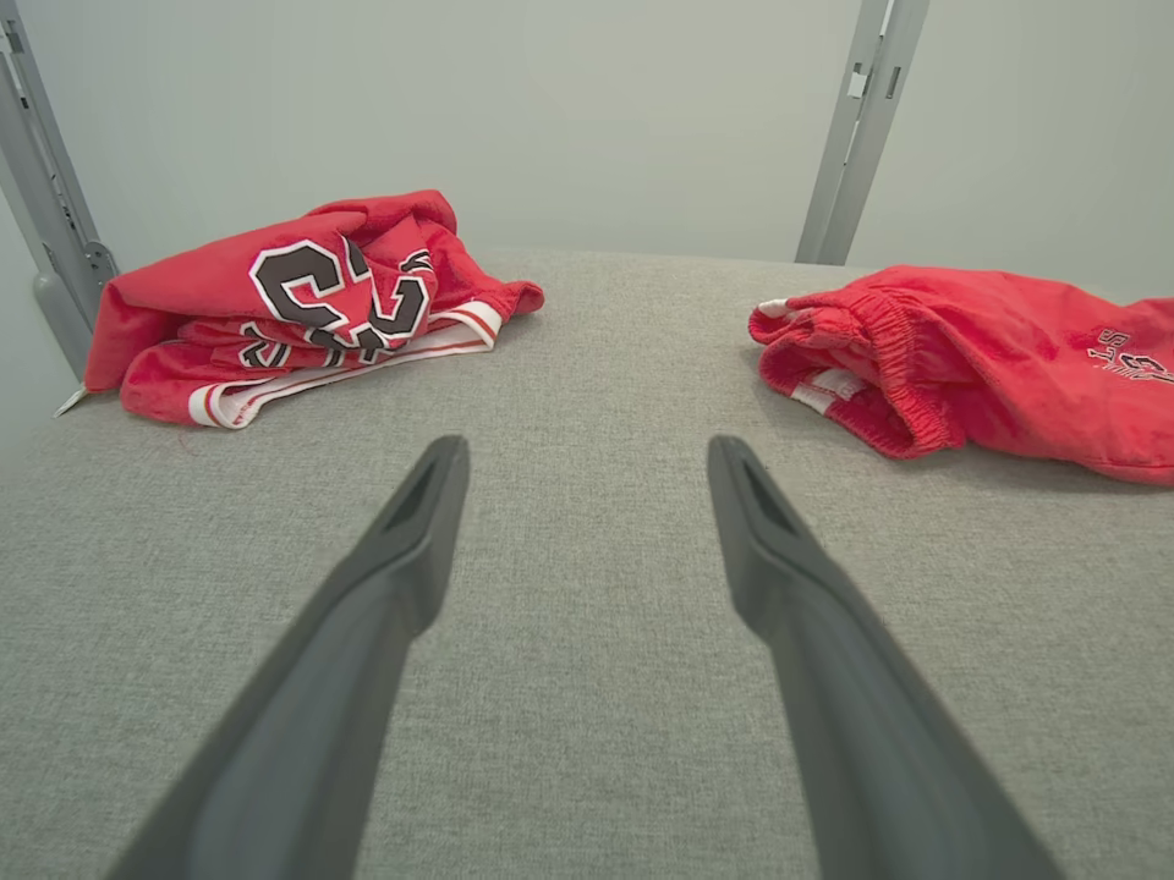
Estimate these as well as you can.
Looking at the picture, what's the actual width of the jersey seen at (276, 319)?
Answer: ~8.5 cm
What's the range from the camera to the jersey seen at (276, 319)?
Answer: ~28.8 cm
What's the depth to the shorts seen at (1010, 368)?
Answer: ~26.6 cm
